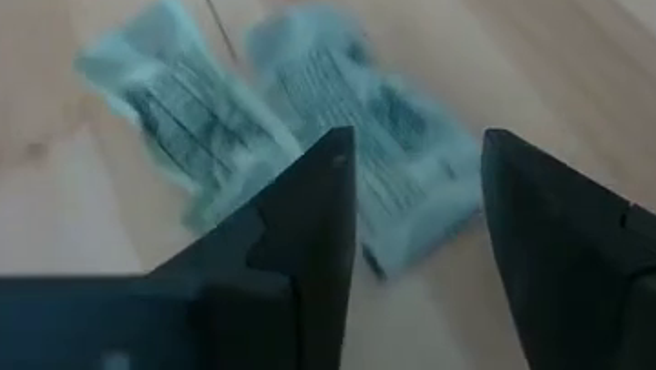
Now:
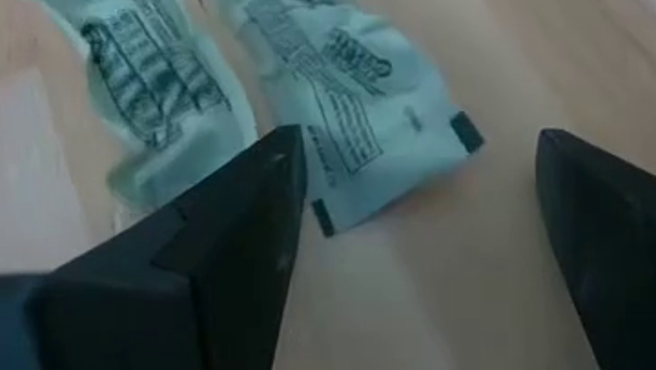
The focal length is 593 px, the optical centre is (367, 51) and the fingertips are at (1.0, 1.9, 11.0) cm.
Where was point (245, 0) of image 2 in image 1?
[273, 63]
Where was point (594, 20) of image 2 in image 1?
[602, 55]
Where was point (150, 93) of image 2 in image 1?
[197, 140]
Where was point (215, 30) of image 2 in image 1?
[248, 75]
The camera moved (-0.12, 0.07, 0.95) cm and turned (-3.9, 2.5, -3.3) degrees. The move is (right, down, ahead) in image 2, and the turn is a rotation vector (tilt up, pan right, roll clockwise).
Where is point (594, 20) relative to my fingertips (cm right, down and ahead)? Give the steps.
Match in image 1: (602, 55)
Lens distortion: small
Without the rotation = (602, 55) rotated by (3.9, -2.5, 3.3) degrees = (573, 27)
Parallax in x = 573 - 594 = -21 px
Pixels from centre = 573 - 367 = 206 px
Depth = (focal length · move right - pixels from centre · move ahead) / parallax = (593 · (-0.12) - 206 · 0.95) / (-21) = (-71.16 - 195.7) / (-21) = -266.86 / (-21) = 12.7 cm
Right of the camera = (x - centre x) · depth / focal length = (594 - 367) · 12.7 / 593 = 4.9 cm
Down from the camera = (y - centre y) · depth / focal length = (20 - 51) · 12.7 / 593 = -0.7 cm
Offset = (right, down, depth) - fingertips = (4.9, -0.7, 12.7) - (1.0, 1.9, 11.0) = (3.9, -2.6, 1.7) cm
Between the fingers? no
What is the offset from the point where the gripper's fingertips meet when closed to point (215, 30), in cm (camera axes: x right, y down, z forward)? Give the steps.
Match in image 1: (248, 75)
Lens distortion: small
Without the rotation = (248, 75) rotated by (3.9, -2.5, 3.3) degrees = (221, 27)
Parallax in x = 221 - 215 = 6 px, too small to triangulate
Estimated depth ≈ 12.2 cm
Right of the camera = (x - centre x) · depth / focal length = (215 - 367) · 12.2 / 593 = -3.1 cm
Down from the camera = (y - centre y) · depth / focal length = (30 - 51) · 12.2 / 593 = -0.4 cm
Offset = (right, down, depth) - fingertips = (-3.1, -0.4, 12.2) - (1.0, 1.9, 11.0) = (-4.1, -2.3, 1.2) cm
Between the fingers? no
